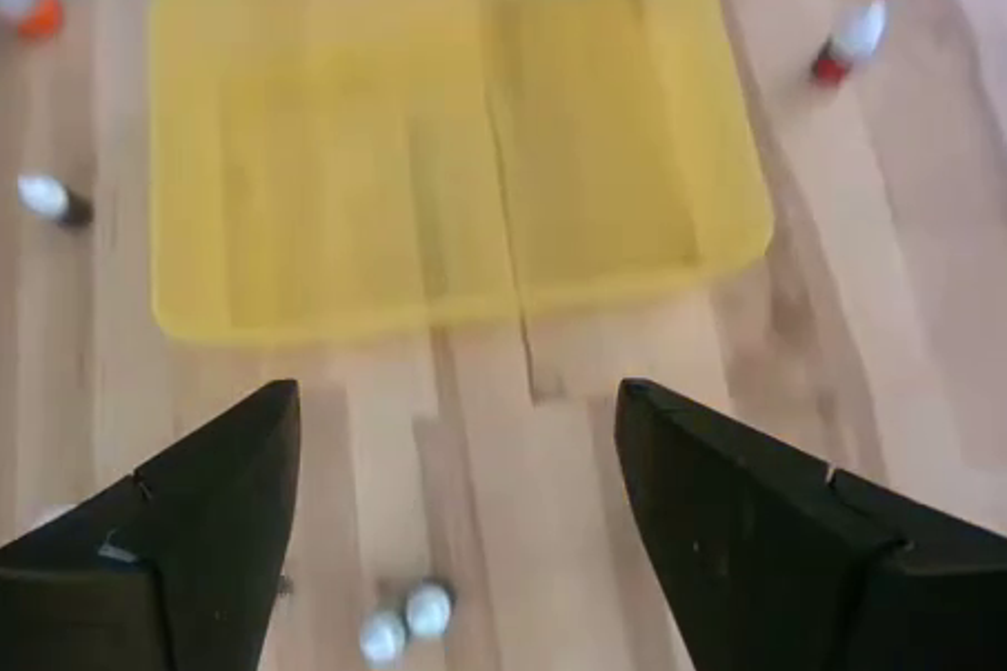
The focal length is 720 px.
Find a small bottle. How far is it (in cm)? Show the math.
Position in the image: (850, 45)
Edge pixels: (815, 82), (886, 11)
Apparent size = √((886 - 815)² + (82 - 11)²) = 100 px
Physical size ≈ 4.3 cm
Distance = focal length · physical size / apparent size = 720 · 4.3 / 100 = 31.0 cm
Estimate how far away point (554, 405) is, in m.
0.34
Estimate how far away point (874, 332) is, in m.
0.32
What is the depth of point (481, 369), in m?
0.34
